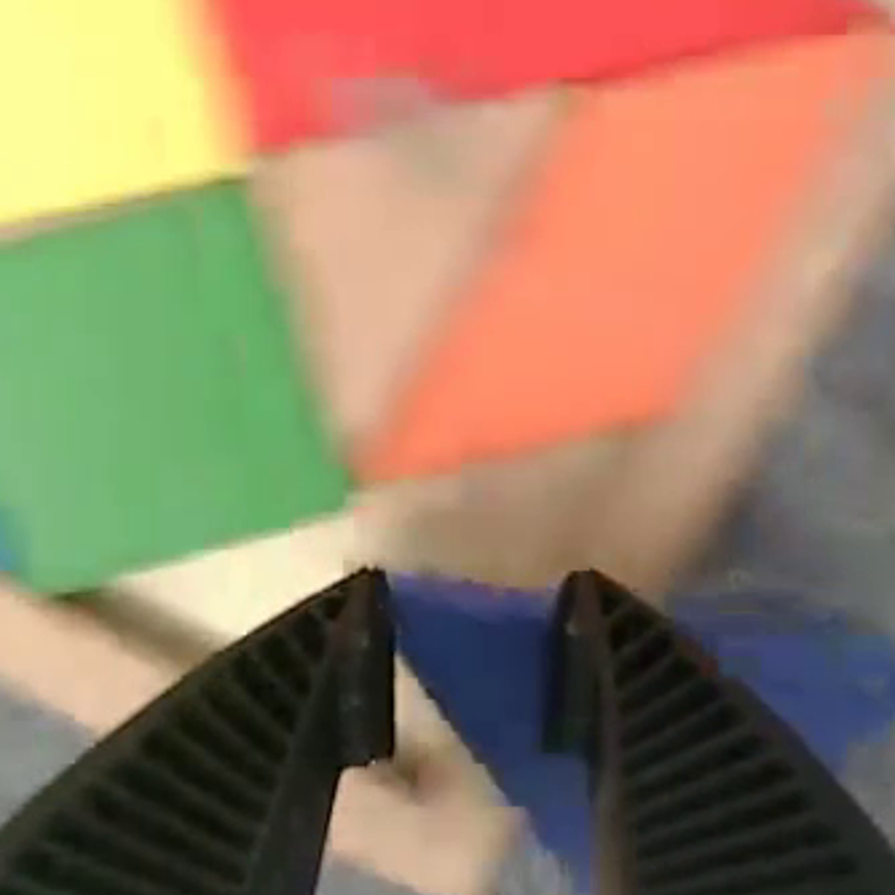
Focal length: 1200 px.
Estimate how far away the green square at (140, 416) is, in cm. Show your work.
Real size ≈ 3.5 cm
Edges: (82, 226), (183, 553)
Size in the image = √((183 - 82)² + (553 - 226)²) = 342 px
Distance = focal length · real size / size in the image = 1200 · 3.5 / 342 = 12.3 cm
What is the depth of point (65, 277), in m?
0.122
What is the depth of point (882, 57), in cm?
12.8
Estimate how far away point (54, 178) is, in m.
0.120
